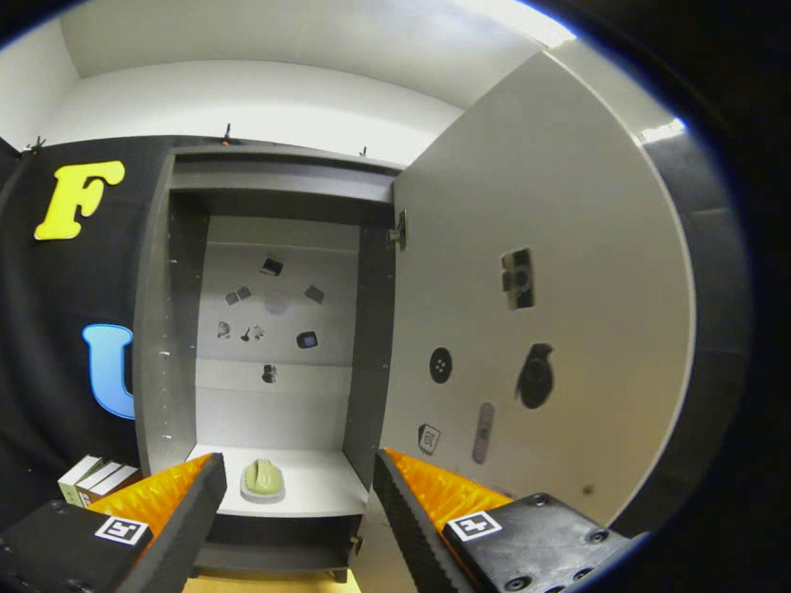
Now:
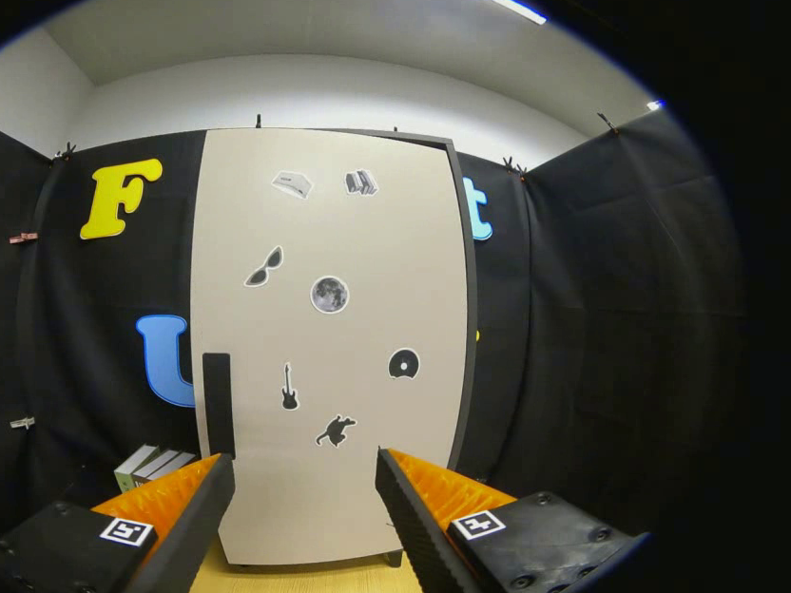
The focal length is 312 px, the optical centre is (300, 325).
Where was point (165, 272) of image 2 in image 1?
[115, 280]
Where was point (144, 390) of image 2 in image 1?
[88, 399]
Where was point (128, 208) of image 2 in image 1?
[85, 211]
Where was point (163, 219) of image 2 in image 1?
[118, 225]
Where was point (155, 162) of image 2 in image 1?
[118, 165]
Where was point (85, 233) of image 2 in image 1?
[40, 233]
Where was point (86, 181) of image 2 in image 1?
[48, 179]
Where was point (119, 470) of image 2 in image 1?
[62, 480]
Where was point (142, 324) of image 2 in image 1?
[88, 332]
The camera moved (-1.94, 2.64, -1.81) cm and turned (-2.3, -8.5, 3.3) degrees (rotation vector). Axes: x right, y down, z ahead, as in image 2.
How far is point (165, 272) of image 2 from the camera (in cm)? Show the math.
In image 1: (115, 280)
Lens distortion: too large to triangulate
Estimated depth ≈ 83.2 cm
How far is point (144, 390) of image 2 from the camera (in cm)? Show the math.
In image 1: (88, 399)
Lens distortion: too large to triangulate
Estimated depth ≈ 82.1 cm
